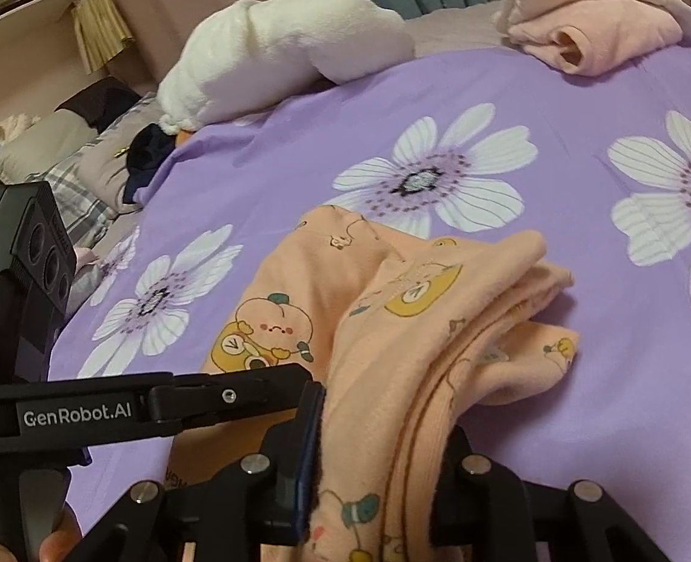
<question>How far do you reckon the point at 395,162 is from the point at 277,290 in inches?</question>
<answer>10.6in.</answer>
<question>How far from the camera would you say the point at 251,187 is in inches?</question>
<answer>20.9in.</answer>
<question>So how far is the point at 145,111 from the point at 251,187 in inches?</question>
<answer>31.0in.</answer>
<question>So which is further, the point at 395,162 or the point at 509,40?</question>
<answer>The point at 509,40.</answer>
